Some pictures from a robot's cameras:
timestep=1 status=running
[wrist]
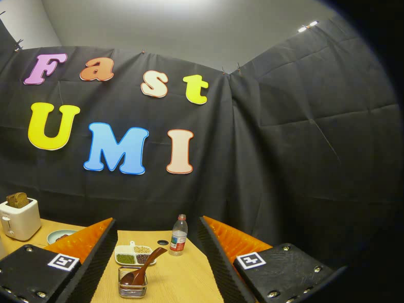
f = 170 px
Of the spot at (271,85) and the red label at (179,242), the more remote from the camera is the spot at (271,85).
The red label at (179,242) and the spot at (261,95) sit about 107.6 centimeters from each other.
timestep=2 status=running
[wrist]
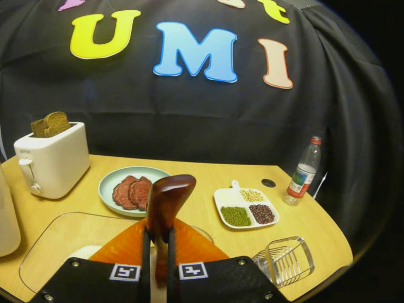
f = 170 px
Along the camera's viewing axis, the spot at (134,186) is 37.9 centimeters out.
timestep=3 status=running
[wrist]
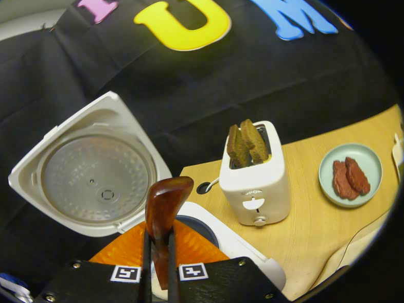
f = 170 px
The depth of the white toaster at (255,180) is 26.0 centimeters.
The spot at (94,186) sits 32.5 centimeters from the camera.
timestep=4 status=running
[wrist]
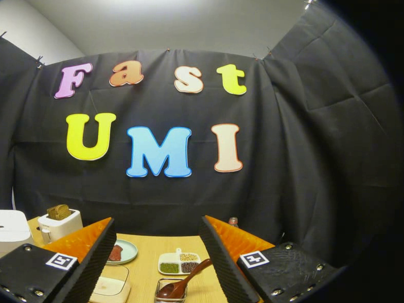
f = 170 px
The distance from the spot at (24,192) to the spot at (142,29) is 310.6 centimeters.
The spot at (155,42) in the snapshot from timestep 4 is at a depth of 230.8 centimeters.
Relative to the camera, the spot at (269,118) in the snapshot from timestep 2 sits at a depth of 71.9 centimeters.
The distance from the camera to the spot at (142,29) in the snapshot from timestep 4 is 196.8 centimeters.
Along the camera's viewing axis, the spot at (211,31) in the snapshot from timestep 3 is 42.9 centimeters out.
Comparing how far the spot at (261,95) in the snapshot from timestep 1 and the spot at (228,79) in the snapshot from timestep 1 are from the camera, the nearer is the spot at (261,95) in the snapshot from timestep 1.
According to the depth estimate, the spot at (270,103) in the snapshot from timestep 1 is 95.6 centimeters from the camera.
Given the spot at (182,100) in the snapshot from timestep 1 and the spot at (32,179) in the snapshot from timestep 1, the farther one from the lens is the spot at (182,100) in the snapshot from timestep 1.
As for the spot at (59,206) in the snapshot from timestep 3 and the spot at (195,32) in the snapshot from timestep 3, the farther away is the spot at (195,32) in the snapshot from timestep 3.
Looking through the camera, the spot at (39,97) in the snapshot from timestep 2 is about 43.8 centimeters away.
